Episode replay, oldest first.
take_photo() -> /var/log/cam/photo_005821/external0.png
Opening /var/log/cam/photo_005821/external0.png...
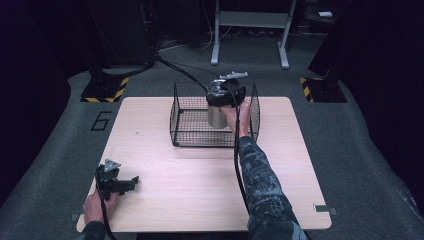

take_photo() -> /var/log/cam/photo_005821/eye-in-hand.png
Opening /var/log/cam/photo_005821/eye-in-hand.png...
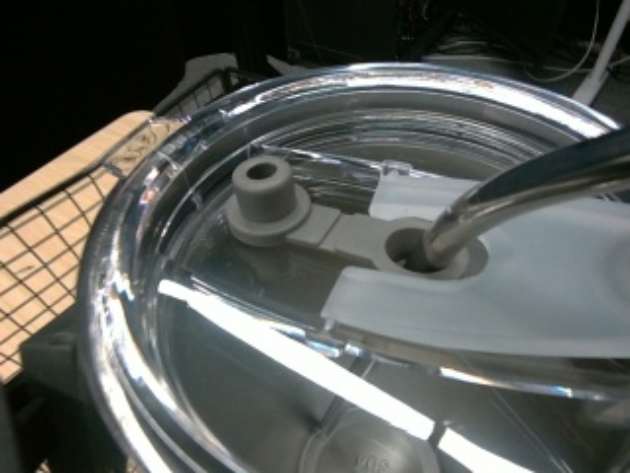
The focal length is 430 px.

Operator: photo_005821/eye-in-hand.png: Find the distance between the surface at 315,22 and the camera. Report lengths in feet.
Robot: 4.8 ft
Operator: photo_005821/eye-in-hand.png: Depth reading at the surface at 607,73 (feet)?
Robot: 5.4 ft
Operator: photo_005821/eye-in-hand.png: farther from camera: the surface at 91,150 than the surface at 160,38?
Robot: no
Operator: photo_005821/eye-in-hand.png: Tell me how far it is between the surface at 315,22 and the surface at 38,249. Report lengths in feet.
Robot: 4.3 ft
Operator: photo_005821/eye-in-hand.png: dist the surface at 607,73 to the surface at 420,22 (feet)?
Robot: 2.6 ft
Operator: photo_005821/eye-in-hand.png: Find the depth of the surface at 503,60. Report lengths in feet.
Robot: 5.4 ft
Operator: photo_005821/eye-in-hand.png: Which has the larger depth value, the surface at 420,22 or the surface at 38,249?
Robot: the surface at 420,22
